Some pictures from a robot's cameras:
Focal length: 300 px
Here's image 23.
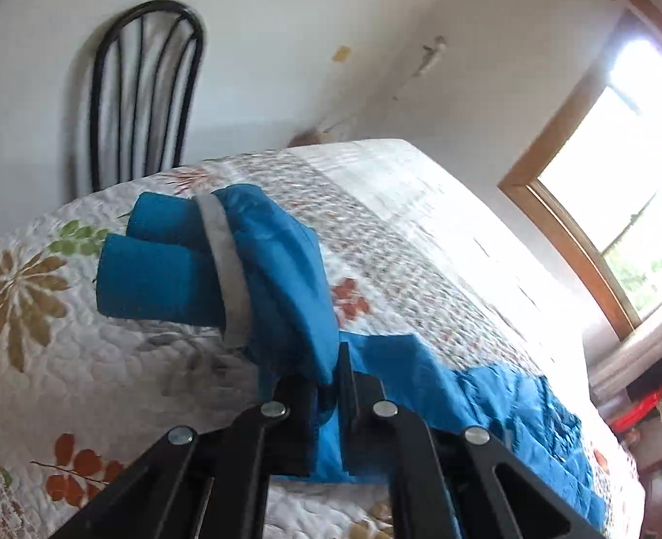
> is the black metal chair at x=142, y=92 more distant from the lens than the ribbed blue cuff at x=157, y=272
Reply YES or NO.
YES
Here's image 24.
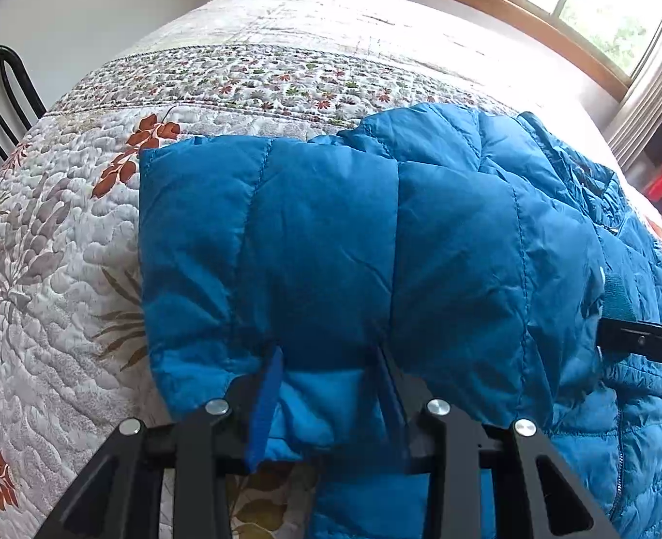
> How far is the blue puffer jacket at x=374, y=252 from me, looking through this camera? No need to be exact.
approx. 12 cm
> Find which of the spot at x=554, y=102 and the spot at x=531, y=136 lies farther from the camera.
the spot at x=554, y=102
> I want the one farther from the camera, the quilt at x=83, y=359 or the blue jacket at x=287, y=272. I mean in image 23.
the quilt
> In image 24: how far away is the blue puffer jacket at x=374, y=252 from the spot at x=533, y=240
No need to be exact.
approx. 8 cm
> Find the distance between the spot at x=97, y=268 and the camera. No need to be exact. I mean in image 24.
approx. 15 cm
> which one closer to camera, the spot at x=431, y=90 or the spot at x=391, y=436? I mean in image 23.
the spot at x=391, y=436
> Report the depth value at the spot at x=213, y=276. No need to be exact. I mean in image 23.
approx. 9 cm
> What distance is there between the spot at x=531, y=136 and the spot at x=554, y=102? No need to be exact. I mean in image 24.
approx. 34 cm
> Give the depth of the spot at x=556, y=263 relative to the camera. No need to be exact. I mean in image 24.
approx. 11 cm
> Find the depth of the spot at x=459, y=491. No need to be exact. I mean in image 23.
approx. 5 cm
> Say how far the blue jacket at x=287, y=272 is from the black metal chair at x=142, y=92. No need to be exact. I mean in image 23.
approx. 85 cm
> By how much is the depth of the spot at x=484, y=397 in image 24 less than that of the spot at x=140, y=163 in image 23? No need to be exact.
65 cm
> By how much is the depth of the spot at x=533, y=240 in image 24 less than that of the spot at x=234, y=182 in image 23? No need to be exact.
33 cm
